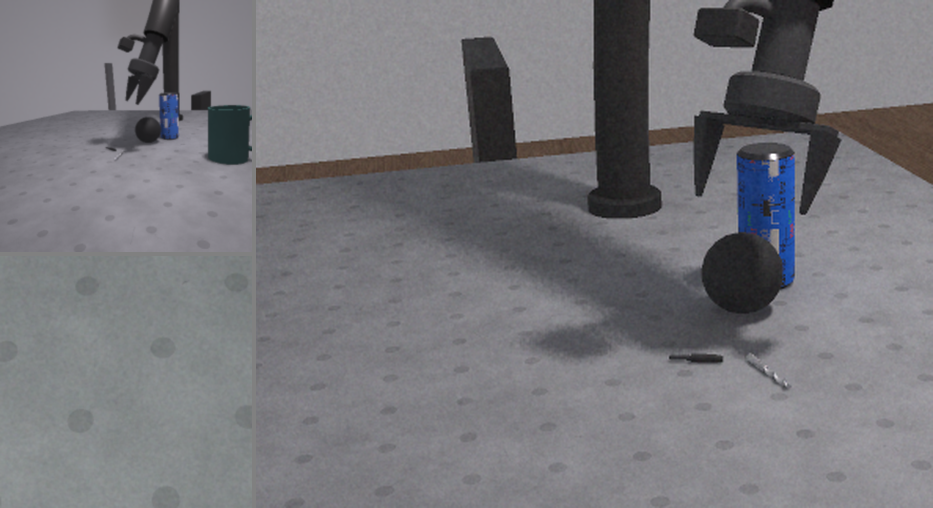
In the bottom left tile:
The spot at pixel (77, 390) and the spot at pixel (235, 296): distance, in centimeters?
10.2 centimeters
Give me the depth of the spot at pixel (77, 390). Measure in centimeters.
28.8 centimeters
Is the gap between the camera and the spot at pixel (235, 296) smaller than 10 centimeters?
No
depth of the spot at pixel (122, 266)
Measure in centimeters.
32.5 centimeters
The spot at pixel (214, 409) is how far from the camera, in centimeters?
27.6 centimeters
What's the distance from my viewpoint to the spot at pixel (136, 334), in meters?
0.302 meters
